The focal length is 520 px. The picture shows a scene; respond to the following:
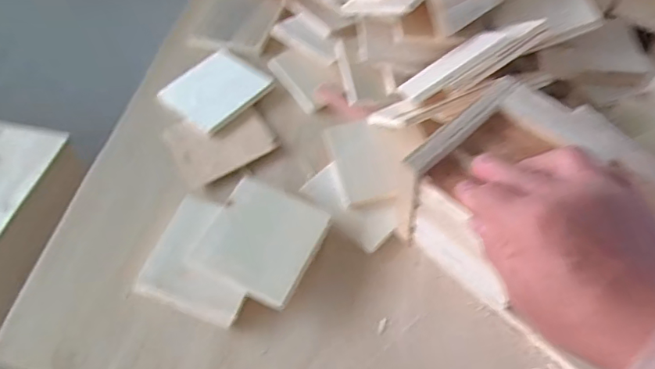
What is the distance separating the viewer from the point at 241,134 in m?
0.543

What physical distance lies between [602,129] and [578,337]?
0.183m

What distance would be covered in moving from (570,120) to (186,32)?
477 mm

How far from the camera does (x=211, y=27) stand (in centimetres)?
65.8

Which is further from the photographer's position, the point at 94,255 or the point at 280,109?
the point at 280,109

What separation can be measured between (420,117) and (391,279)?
13.9cm

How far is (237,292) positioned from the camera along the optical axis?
16.97 inches

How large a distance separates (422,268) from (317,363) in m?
0.118

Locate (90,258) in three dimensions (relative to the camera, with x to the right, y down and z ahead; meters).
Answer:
(-0.211, 0.066, 0.462)

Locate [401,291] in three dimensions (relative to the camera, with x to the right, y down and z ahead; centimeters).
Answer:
(6.2, 8.9, 43.4)

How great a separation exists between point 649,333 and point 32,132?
1.219 m

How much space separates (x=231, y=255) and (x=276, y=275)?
0.043m

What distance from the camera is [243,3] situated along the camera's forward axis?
2.189 feet

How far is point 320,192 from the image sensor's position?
479 millimetres

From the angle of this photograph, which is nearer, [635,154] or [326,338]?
[635,154]

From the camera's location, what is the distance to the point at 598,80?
1.600 feet

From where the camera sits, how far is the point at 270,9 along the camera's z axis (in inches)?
25.34

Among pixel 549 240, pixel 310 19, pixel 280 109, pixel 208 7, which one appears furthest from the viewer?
pixel 208 7

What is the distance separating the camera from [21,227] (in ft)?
3.470

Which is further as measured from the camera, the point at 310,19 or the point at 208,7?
the point at 208,7

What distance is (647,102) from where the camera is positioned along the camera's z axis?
0.443 m

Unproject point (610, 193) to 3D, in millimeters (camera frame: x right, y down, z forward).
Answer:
(158, 5, 291)

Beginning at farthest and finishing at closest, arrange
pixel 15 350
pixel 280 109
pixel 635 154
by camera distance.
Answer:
1. pixel 280 109
2. pixel 15 350
3. pixel 635 154
